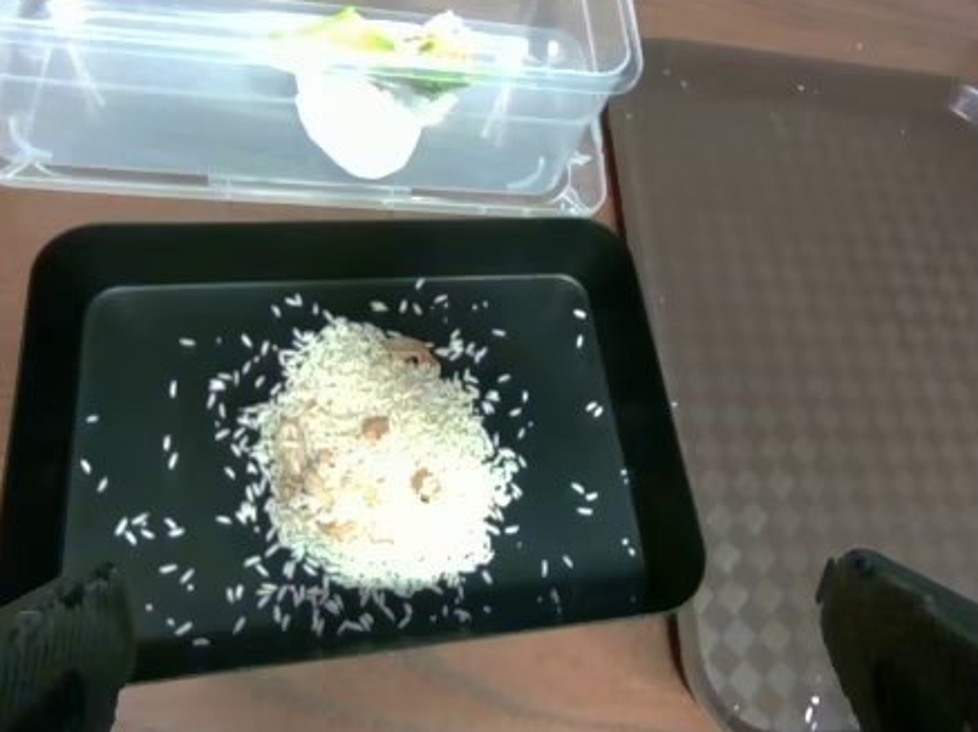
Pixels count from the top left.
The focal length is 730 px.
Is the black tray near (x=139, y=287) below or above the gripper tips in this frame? Above.
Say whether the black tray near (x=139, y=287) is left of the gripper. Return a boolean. true
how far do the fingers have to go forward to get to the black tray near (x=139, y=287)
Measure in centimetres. 24.9 cm forward.
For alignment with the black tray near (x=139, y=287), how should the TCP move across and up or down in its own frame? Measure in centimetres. 15.7 cm left / 5.8 cm down.
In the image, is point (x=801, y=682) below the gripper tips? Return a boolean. True.
